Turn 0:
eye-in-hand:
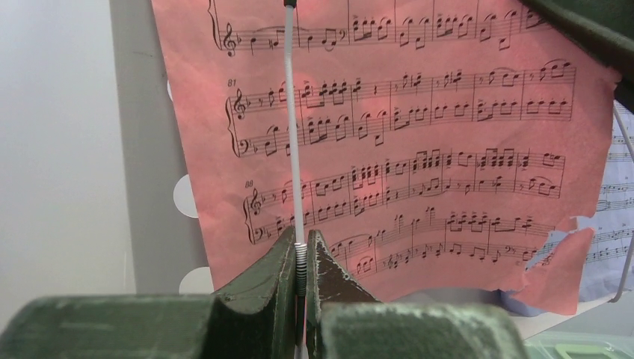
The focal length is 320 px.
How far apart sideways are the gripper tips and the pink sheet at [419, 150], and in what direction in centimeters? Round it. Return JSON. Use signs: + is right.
{"right_cm": 6}
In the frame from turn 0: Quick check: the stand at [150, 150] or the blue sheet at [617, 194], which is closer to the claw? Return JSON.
{"result": "stand"}
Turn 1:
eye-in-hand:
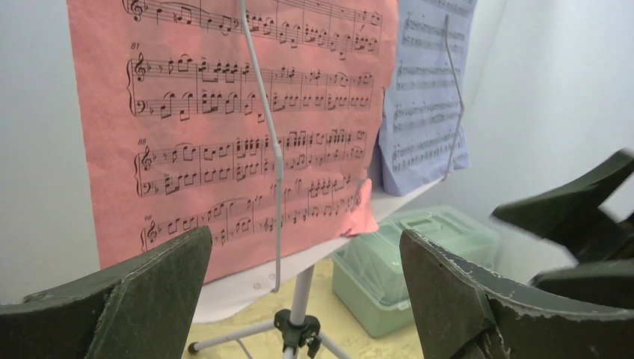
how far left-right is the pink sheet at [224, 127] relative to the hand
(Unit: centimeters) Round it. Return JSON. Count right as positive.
{"right_cm": -5}
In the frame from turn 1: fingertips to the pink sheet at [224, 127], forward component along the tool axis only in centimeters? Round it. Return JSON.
{"result_cm": 6}
